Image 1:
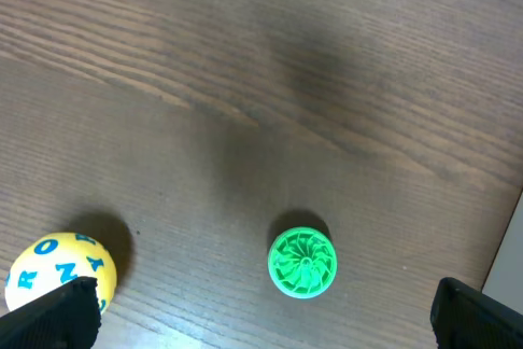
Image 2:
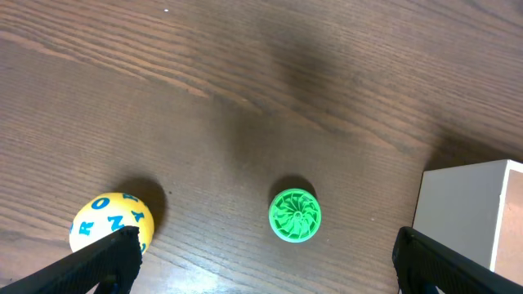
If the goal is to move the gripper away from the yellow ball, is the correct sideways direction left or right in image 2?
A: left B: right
B
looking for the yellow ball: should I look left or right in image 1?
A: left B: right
A
